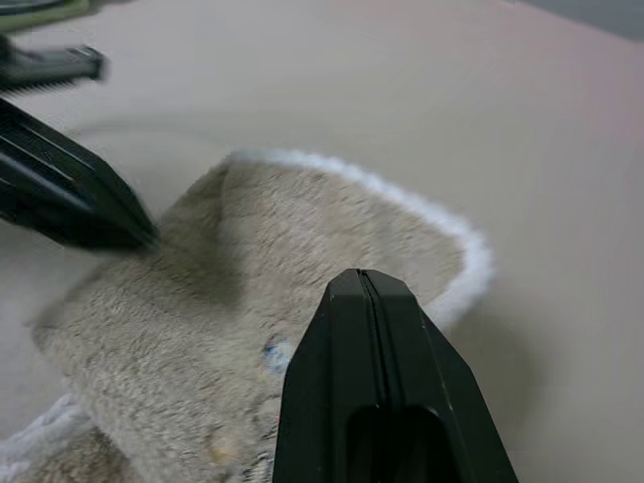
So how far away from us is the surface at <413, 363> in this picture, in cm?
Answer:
That's 6.3 centimeters.
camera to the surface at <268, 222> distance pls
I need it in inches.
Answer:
I'd say 5.6 inches.
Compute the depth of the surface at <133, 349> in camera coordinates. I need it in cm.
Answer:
Its depth is about 10.9 centimeters.
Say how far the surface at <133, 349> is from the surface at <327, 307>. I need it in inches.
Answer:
Around 2.6 inches, point to point.
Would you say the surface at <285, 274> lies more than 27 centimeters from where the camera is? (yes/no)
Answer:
no
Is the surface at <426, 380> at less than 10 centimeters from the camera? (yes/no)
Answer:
yes
